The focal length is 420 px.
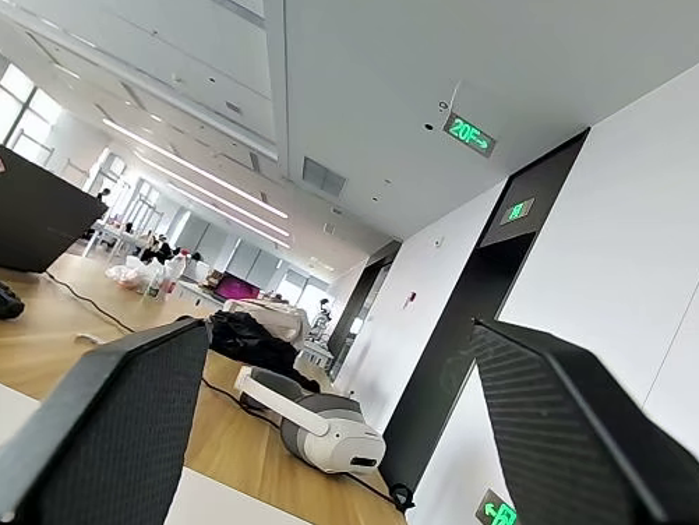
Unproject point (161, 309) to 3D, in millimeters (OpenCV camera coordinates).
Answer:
(-579, 145, 1292)

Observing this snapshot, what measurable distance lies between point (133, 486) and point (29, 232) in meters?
1.040

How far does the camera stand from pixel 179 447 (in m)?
0.086

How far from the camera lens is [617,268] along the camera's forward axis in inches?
61.24

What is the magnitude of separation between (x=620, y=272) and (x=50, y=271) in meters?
1.781

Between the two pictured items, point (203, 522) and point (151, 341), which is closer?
point (151, 341)

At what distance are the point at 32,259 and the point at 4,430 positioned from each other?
75.3 centimetres

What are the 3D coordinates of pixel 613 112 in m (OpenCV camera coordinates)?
(1.293, -0.728, 2.178)

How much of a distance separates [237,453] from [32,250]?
0.733 meters

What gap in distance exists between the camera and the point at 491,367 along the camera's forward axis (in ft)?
0.302

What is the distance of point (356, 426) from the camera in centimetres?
60.7

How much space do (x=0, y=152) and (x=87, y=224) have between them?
30.2cm

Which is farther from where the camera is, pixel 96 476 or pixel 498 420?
pixel 498 420

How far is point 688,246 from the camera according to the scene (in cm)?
132.4

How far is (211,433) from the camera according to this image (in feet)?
1.817

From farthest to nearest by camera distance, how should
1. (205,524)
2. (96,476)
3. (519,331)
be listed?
(205,524)
(519,331)
(96,476)

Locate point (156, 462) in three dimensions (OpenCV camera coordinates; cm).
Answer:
(-3.6, 3.8, 7.6)

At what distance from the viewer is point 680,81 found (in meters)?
1.823

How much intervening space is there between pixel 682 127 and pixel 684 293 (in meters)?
0.770

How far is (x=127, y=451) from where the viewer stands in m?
0.067

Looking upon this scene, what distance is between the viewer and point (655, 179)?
64.46 inches

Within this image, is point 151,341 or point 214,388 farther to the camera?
point 214,388

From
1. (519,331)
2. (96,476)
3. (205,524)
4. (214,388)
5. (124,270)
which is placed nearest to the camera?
(96,476)
